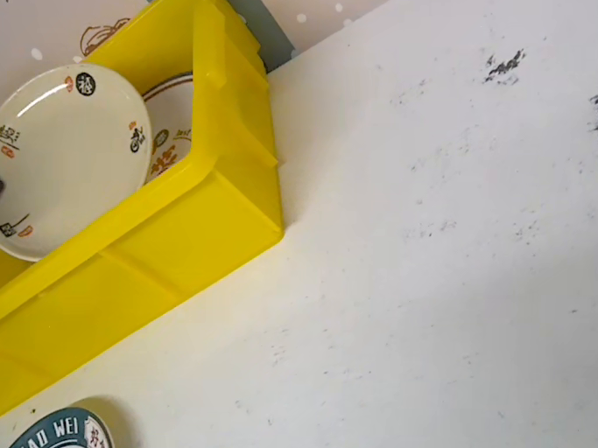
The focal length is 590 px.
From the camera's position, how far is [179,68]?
58.1 cm

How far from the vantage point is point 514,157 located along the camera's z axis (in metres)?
0.342

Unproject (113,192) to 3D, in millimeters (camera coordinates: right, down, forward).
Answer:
(-146, -21, 505)

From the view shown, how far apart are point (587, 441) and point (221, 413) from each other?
229 mm

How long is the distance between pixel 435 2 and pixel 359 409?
0.309 m

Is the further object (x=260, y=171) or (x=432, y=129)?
(x=260, y=171)

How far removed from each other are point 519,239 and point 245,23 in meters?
0.352

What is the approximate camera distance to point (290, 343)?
0.377m

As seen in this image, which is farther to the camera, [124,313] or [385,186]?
[124,313]

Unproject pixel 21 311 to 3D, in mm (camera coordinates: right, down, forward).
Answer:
(-195, 61, 448)

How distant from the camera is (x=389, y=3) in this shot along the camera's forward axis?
510 millimetres

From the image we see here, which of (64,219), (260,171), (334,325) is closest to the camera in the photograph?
(334,325)

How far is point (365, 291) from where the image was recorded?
360 mm

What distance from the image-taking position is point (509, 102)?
1.202 feet

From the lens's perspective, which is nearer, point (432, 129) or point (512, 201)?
point (512, 201)

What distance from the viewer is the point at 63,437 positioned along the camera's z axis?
45.9 centimetres

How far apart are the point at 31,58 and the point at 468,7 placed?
41.7cm

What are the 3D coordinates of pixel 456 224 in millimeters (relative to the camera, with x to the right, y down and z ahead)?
(95, 1, 343)

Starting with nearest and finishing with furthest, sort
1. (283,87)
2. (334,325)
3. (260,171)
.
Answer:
(334,325) < (260,171) < (283,87)

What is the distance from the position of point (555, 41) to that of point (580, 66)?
3.1cm

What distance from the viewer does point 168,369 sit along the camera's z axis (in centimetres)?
43.9

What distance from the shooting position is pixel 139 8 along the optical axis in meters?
0.568

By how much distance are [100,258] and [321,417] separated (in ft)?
0.618
